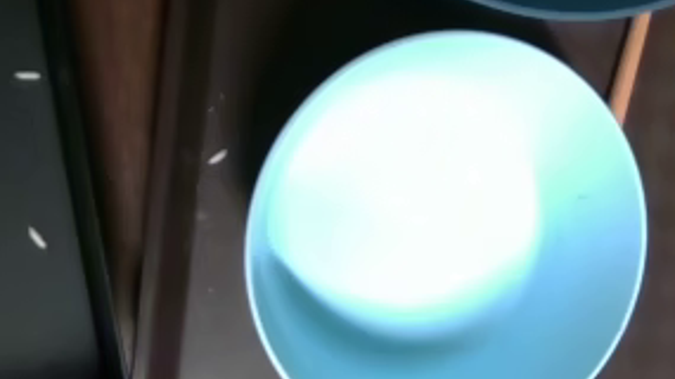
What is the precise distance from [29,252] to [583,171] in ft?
0.560

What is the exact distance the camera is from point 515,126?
0.817 ft

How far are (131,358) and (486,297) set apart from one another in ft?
0.393

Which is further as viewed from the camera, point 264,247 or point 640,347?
point 640,347

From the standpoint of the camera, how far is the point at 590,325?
0.770ft

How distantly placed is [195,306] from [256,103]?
67 mm

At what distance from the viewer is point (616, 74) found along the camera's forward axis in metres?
0.273

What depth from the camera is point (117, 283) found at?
0.238 meters

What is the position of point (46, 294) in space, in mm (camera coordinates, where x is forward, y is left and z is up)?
(232, 88, -32)

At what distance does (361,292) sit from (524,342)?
56 mm

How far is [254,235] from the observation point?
21.6 cm

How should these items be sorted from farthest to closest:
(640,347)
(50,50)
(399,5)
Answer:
(640,347) > (399,5) > (50,50)

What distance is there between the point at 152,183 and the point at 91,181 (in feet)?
0.060

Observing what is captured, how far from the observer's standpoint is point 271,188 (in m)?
0.230

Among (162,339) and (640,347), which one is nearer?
(162,339)

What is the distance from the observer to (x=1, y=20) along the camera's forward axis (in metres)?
0.222

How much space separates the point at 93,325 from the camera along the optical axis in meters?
0.236

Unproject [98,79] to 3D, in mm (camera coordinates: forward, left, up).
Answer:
(233, 72, 33)

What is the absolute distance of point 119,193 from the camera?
237 millimetres

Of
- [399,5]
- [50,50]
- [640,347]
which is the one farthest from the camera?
[640,347]

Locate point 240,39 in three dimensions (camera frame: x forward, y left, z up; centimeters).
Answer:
(24.0, 3.0, 4.7)

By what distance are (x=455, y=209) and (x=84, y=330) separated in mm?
126

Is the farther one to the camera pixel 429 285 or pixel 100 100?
pixel 429 285
